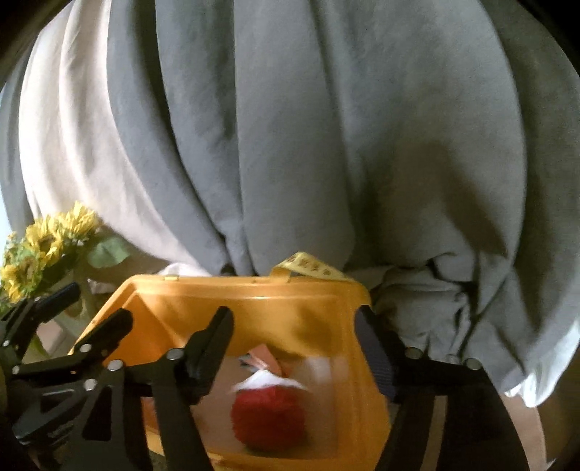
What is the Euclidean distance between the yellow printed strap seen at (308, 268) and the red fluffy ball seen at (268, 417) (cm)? ~14.9 centimeters
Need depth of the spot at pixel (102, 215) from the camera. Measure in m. ~0.303 meters
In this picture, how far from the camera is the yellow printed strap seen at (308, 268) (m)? ~0.216 meters
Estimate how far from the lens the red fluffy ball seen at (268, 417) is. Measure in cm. ~16.0 centimeters
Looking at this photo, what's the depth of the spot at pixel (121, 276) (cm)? ~41.8 centimeters
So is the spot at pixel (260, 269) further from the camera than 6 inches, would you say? yes
